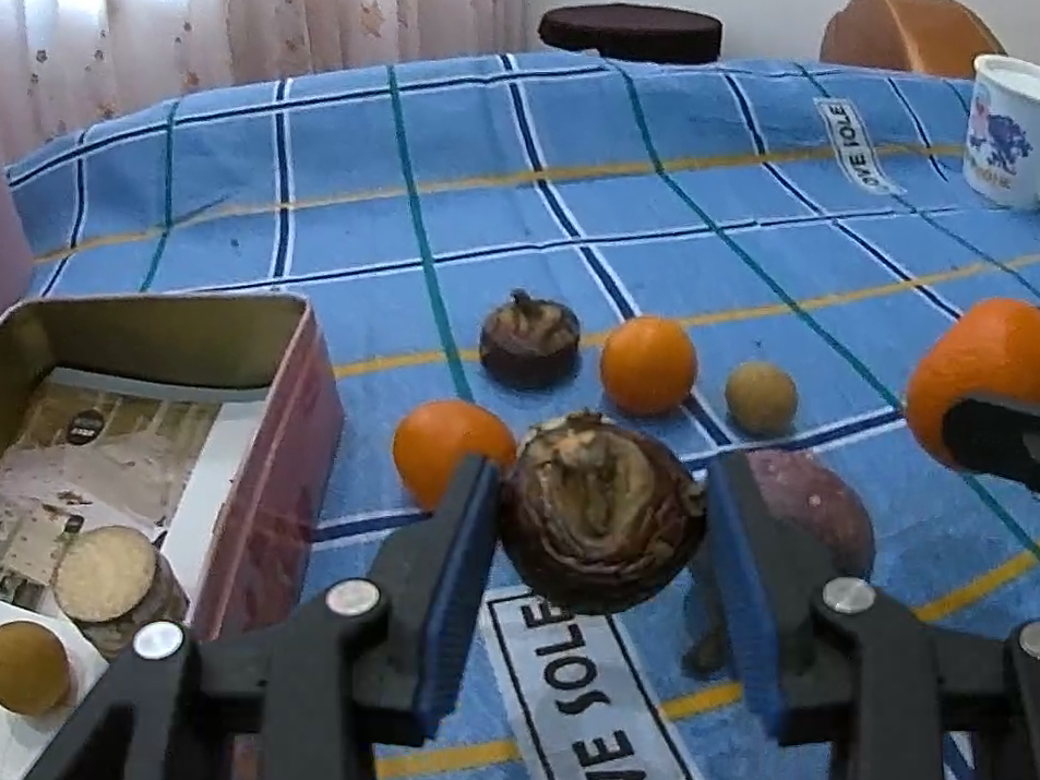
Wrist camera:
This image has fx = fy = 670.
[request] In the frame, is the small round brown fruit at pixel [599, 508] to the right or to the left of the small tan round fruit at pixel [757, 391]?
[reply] Left
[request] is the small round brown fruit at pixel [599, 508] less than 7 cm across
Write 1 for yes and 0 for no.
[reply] 1
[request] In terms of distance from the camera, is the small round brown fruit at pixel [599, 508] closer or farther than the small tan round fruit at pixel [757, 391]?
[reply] Closer
